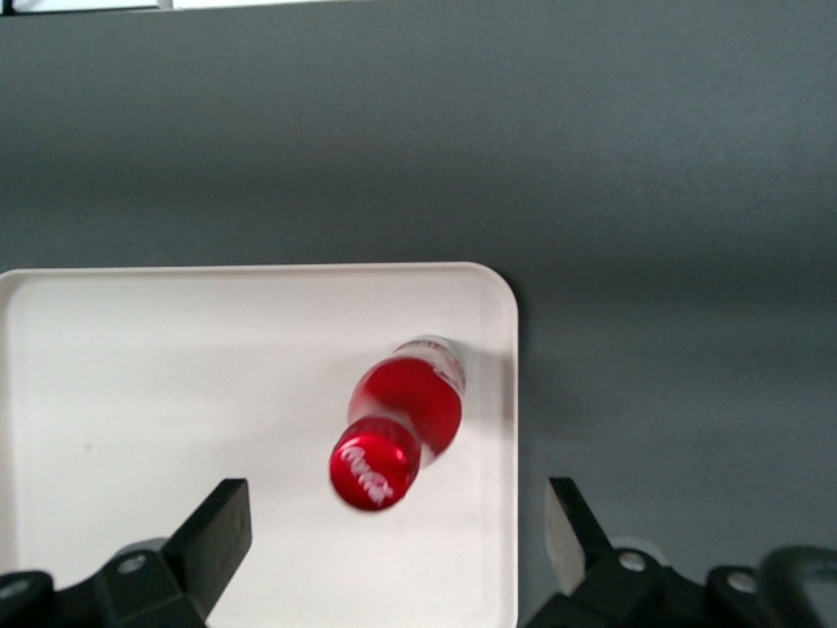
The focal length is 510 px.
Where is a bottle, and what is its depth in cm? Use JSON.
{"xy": [395, 438], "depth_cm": 15.9}
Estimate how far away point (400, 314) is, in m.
0.338
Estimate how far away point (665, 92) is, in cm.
31.9
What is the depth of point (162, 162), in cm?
34.7
